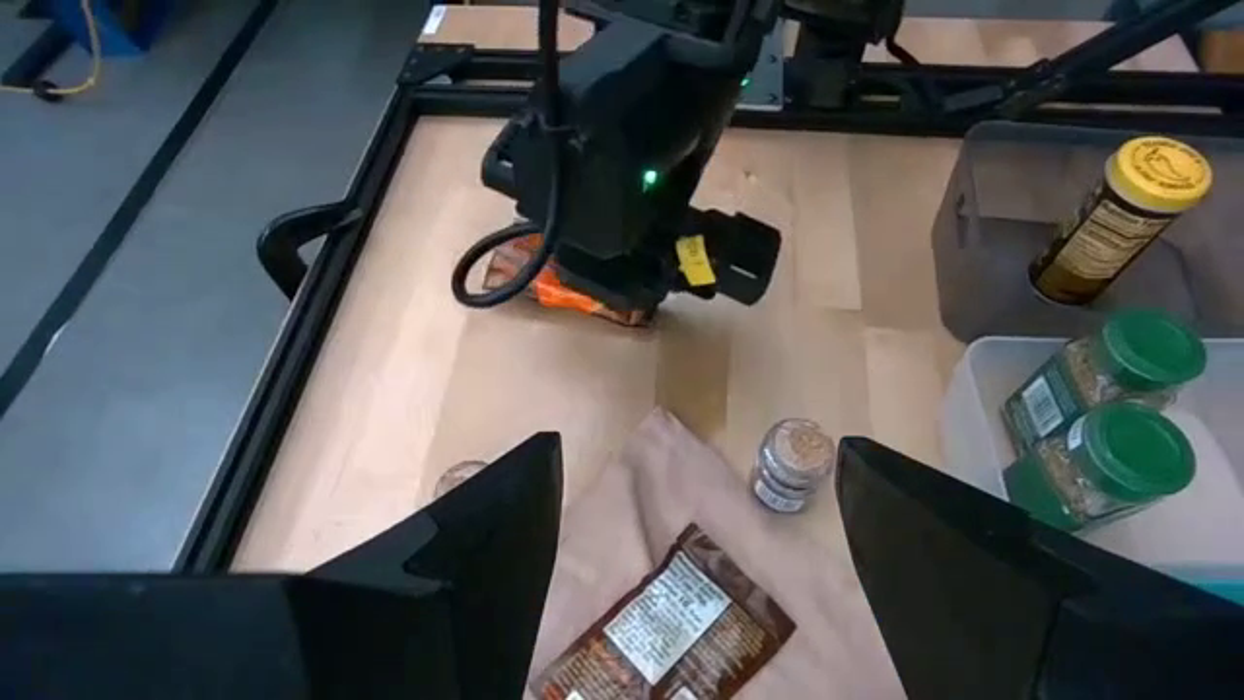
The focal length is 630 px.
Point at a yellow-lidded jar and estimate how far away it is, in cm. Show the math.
Position in the image: (1155, 183)
Endpoints: (1090, 191), (1143, 248)
Apparent size = sqrt((1143 - 1090)**2 + (248 - 191)**2) = 78 px
Physical size ~ 4.7 cm
Depth = focal length * physical size / apparent size = 630 * 4.7 / 78 = 38.0 cm
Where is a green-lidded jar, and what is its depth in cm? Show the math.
Position in the image: (1112, 465)
Endpoints: (1076, 420), (1120, 516)
Apparent size = sqrt((1120 - 1076)**2 + (516 - 420)**2) = 106 px
Physical size ~ 4.6 cm
Depth = focal length * physical size / apparent size = 630 * 4.6 / 106 = 27.3 cm
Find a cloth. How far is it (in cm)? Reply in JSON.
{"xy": [667, 487], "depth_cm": 38.2}
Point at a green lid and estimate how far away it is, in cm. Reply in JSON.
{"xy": [1151, 347], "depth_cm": 29.9}
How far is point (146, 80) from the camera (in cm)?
228.7
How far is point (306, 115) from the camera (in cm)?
210.5
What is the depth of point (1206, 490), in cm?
37.1
